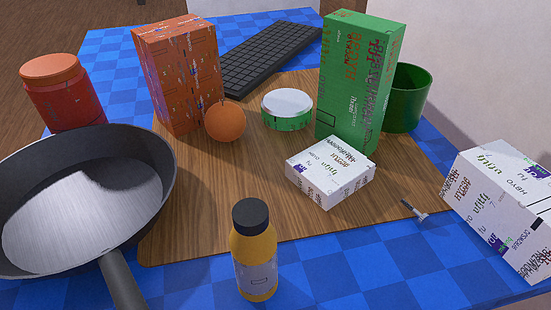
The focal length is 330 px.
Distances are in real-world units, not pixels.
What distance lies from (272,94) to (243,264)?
1.082 feet

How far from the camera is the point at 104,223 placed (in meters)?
0.40

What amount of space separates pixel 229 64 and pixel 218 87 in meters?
0.17

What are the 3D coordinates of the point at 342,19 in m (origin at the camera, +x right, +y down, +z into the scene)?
(0.078, -0.158, 0.386)

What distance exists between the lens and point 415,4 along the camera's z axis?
817 millimetres

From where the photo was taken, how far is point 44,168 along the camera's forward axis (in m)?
0.46

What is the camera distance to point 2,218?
15.77 inches

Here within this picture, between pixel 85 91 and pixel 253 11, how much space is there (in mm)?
1044

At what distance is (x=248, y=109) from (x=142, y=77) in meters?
0.26

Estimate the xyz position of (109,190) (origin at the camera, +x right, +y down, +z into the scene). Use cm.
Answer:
(-22.0, 4.7, 43.7)

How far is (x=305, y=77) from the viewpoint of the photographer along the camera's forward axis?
26.03 inches

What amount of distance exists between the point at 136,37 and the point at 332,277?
0.39 m

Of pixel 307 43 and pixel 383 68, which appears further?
pixel 307 43

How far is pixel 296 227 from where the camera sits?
0.39m

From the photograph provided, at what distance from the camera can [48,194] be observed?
43.4cm

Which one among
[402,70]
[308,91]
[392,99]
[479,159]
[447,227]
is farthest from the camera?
[308,91]

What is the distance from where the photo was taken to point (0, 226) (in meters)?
0.39

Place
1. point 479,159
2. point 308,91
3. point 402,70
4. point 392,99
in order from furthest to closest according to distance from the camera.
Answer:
point 308,91 > point 402,70 > point 392,99 > point 479,159

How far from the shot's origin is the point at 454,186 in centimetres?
39.7

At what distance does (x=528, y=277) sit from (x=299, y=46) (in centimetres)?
58.1

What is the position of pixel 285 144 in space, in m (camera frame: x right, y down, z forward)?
(0.015, -0.017, 0.508)

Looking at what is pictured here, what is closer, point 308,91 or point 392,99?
point 392,99

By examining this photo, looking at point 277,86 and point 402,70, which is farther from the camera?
point 277,86
